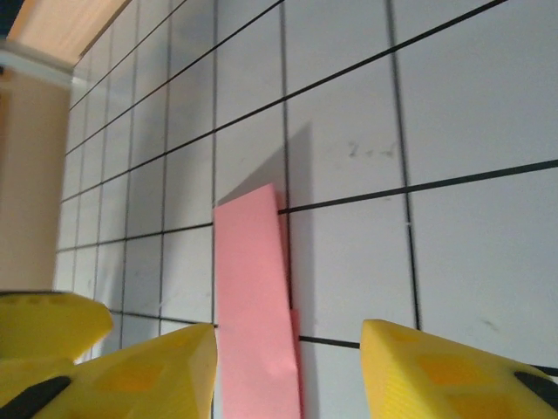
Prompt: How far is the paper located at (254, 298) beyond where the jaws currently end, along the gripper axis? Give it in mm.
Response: 167

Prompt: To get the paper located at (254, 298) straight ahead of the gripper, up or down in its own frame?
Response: down

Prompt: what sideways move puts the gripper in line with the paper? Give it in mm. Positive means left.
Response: +24

